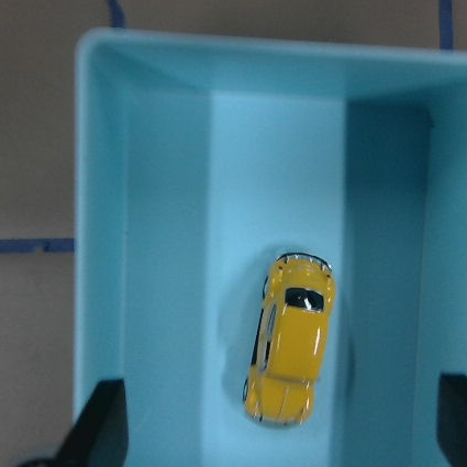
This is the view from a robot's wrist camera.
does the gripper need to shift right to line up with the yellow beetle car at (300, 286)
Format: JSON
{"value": true}
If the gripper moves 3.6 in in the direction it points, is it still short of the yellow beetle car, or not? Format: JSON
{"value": true}
